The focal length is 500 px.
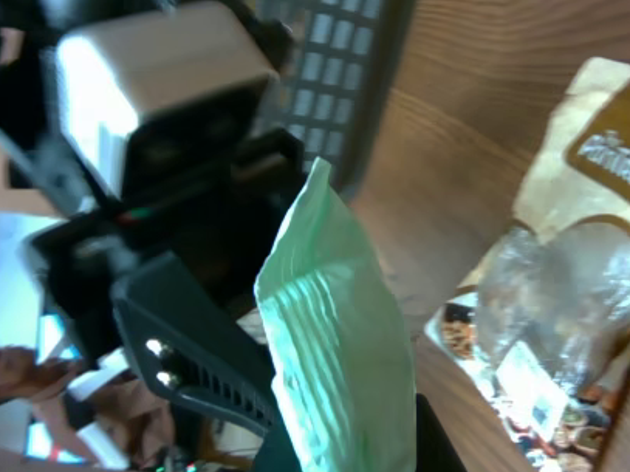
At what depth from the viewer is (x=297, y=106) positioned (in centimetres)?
51.5

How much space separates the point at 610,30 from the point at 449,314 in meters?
0.215

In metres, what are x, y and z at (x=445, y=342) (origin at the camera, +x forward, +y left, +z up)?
(0.363, -0.097, -0.079)

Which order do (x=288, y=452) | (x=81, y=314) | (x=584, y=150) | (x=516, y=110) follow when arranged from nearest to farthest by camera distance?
(x=288, y=452), (x=81, y=314), (x=584, y=150), (x=516, y=110)

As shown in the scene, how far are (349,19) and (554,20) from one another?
8.41 inches

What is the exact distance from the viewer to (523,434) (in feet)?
0.958

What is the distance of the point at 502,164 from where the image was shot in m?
0.368

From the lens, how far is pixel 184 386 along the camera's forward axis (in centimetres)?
17.4

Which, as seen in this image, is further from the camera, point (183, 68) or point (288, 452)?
point (183, 68)

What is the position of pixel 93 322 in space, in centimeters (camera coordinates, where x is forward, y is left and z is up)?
(17.7, 7.3, -2.9)

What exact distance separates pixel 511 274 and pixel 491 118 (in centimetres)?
14.3

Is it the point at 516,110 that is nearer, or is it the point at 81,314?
the point at 81,314

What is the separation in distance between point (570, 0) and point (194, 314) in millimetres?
326

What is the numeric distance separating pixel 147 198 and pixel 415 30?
1.408 ft

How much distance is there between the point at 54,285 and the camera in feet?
0.506

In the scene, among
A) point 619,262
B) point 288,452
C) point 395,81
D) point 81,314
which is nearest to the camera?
point 288,452

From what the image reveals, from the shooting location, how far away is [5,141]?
0.696ft

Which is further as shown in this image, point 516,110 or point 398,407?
point 516,110

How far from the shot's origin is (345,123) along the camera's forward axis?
0.539m

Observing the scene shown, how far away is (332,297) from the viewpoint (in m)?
0.079

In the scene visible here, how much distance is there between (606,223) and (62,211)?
24.8 centimetres

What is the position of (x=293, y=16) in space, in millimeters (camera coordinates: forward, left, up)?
(472, 19, 205)

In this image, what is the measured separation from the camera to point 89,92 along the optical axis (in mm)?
122
